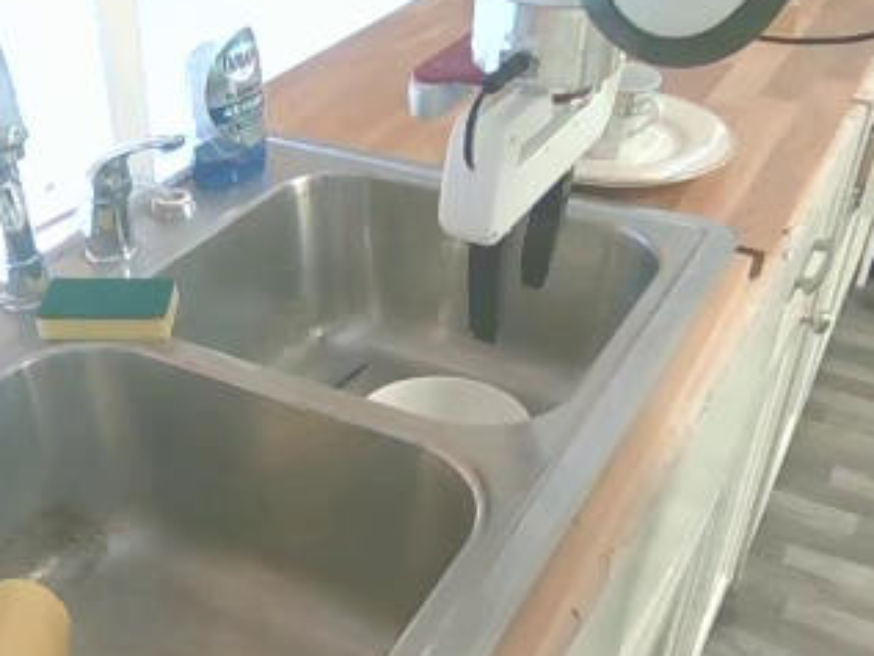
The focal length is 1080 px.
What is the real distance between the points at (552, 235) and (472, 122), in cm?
19.4
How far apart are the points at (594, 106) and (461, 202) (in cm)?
16.0
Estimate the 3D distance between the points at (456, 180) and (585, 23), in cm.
11.1
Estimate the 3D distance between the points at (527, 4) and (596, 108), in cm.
13.8
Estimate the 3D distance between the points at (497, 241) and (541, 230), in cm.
11.2
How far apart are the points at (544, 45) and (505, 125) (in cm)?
5.5
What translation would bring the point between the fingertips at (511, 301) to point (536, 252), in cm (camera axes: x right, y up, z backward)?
2.1, 3.6, -1.7
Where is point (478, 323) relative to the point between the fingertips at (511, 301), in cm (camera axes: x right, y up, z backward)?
-2.9, -1.7, 3.6
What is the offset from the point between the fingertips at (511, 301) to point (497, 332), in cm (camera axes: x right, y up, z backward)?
-1.7, -2.2, 4.1
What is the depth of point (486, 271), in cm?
68.5
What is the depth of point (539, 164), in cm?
65.5
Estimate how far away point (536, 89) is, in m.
0.627
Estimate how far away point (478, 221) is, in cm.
61.8
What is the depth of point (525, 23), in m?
0.605
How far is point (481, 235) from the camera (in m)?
0.625
